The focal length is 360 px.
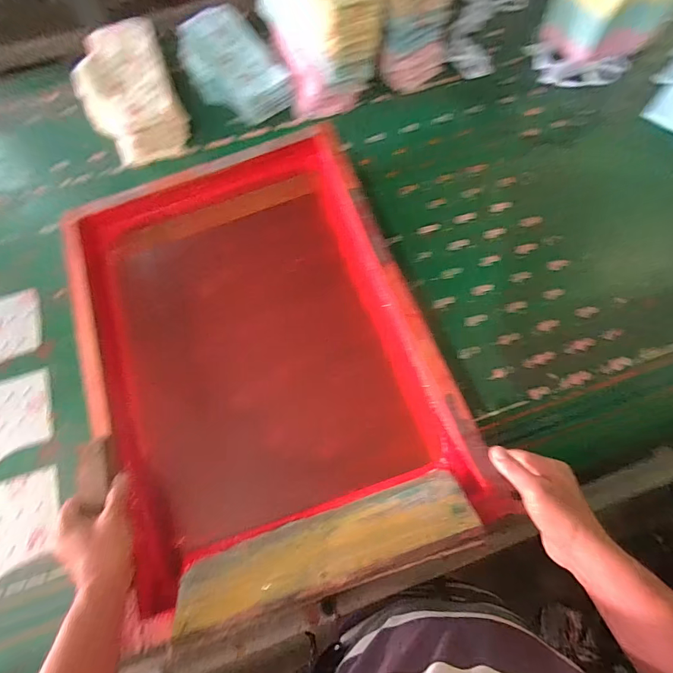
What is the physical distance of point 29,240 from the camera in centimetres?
72.8

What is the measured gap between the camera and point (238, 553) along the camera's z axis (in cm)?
46.9

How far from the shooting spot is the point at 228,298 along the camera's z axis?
2.075 ft

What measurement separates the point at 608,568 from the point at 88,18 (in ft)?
6.495

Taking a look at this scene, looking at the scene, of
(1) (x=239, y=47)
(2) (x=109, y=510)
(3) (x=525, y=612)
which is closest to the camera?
(2) (x=109, y=510)

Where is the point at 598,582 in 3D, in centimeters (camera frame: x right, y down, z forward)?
(25.5, 24.1, 34.6)

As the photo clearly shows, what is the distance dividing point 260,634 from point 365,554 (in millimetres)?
200

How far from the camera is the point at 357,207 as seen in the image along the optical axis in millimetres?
634

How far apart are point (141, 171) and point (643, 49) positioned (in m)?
1.152

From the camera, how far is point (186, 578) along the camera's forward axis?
462 mm

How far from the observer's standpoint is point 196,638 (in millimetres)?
403

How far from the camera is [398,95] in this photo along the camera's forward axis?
34.64 inches

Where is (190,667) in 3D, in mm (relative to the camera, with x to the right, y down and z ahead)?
(-201, 456, 471)

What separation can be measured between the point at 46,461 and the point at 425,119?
98.7 centimetres

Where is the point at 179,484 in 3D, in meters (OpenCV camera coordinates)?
(-0.241, 0.229, 0.544)

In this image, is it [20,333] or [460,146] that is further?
[460,146]

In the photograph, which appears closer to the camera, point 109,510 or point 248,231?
point 109,510

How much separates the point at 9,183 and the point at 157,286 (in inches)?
20.61

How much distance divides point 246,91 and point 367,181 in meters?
0.338

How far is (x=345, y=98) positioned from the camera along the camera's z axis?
83.3 centimetres

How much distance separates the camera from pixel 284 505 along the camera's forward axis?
52.2 centimetres

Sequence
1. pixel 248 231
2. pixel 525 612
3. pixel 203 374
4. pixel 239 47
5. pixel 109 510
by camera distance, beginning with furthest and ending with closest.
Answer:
1. pixel 239 47
2. pixel 525 612
3. pixel 248 231
4. pixel 203 374
5. pixel 109 510

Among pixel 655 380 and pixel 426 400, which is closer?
pixel 426 400
